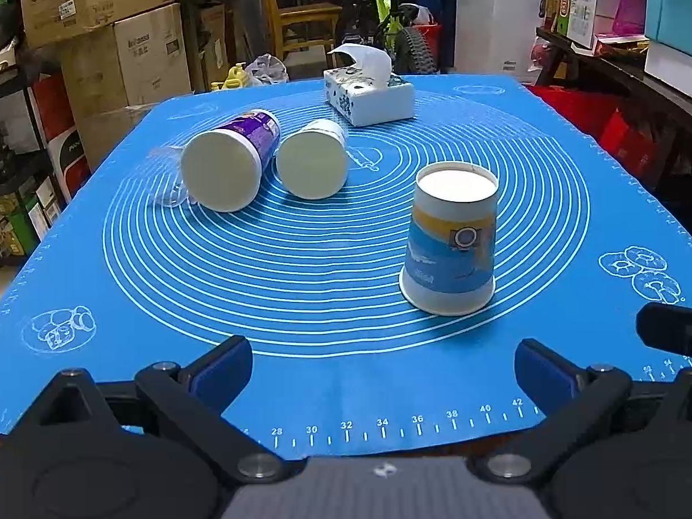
Of the white cup at (313, 160) and the tissue box, the one sitting further away is the tissue box.
The real width of the white cup at (313, 160) is roughly 2.7 in.
Between the purple cup at (232, 165) and the mat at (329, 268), the distance is 5.3 in.
The segment joining the tissue box at (372, 100) and the white cup at (313, 160) has a length of 7.3 in.
